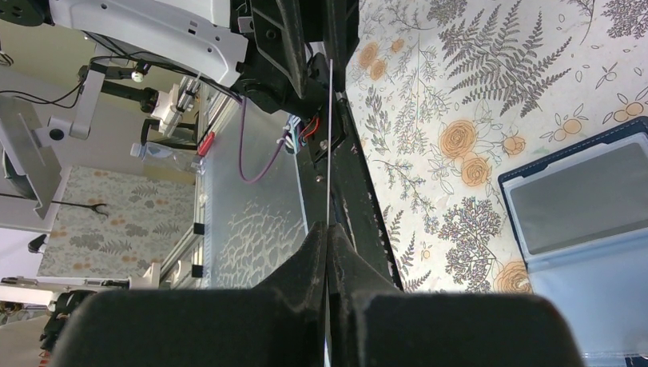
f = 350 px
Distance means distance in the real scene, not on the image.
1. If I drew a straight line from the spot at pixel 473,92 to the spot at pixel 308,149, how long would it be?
10.8 inches
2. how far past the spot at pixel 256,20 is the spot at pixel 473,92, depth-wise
4.7 inches
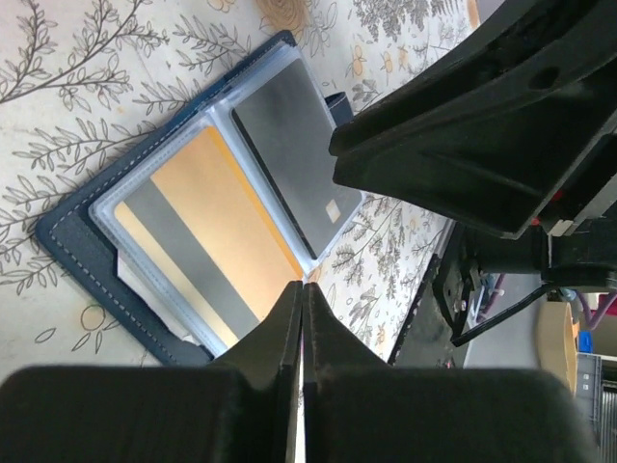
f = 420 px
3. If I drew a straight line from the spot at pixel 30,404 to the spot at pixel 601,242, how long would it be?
15.1 inches
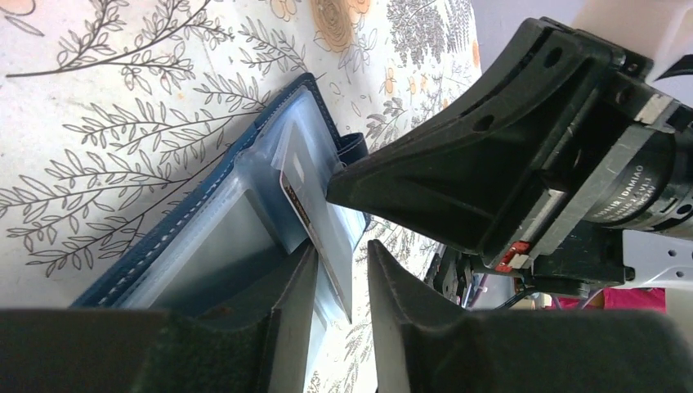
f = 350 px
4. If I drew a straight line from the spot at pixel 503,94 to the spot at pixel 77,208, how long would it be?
6.1 inches
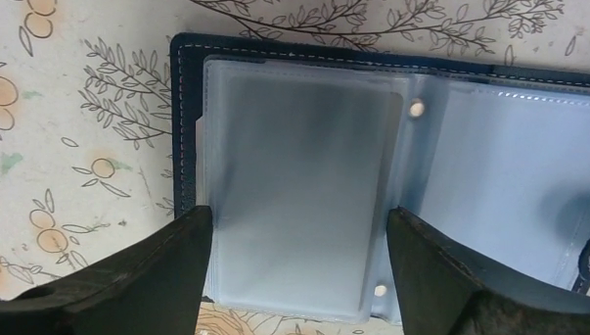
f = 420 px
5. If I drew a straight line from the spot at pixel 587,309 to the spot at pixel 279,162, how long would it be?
3.7 inches
